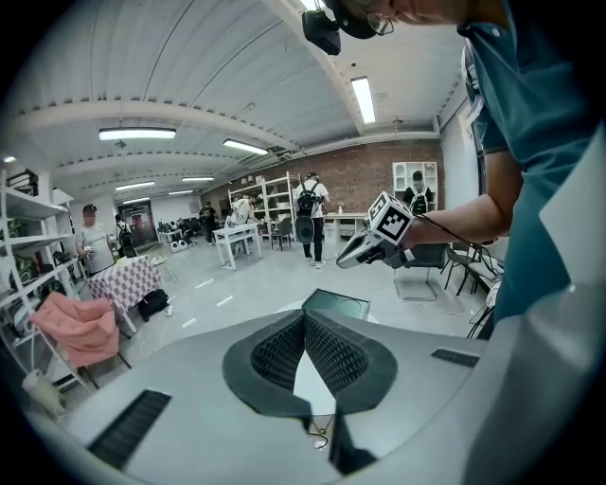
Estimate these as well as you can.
Give me the direct distance from the spot at pixel (333, 306) to the spot at pixel (403, 171). No need to be exact. -> approximately 416 cm
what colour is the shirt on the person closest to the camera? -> The shirt is teal.
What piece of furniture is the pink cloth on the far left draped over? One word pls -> Chair
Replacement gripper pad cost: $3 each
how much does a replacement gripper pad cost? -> A replacement gripper pad costs $3.
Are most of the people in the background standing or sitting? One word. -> Standing
Looking at this photo, would you say the spot at pixel (357, 302) is nearer to the camera than the spot at pixel (262, 312)? -> yes
Depth to the spot at pixel (333, 306), please. No need to be exact. -> approximately 59 cm
